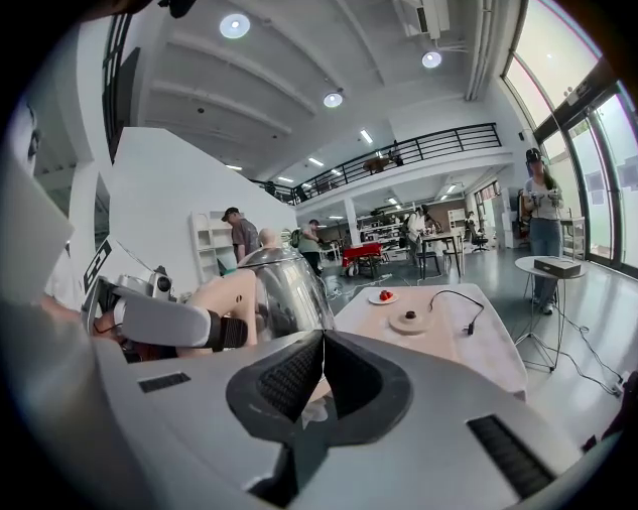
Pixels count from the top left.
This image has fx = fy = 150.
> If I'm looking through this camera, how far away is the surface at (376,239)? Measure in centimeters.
Approx. 476.8 centimeters.
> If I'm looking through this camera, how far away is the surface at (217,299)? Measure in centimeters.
Approx. 11.4 centimeters.
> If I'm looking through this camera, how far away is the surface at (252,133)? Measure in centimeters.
Approx. 467.4 centimeters.
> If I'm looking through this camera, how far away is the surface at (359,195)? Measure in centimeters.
Approx. 469.5 centimeters.
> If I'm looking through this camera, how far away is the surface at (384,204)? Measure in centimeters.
Approx. 577.5 centimeters.
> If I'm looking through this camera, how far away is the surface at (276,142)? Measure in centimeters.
Approx. 514.9 centimeters.
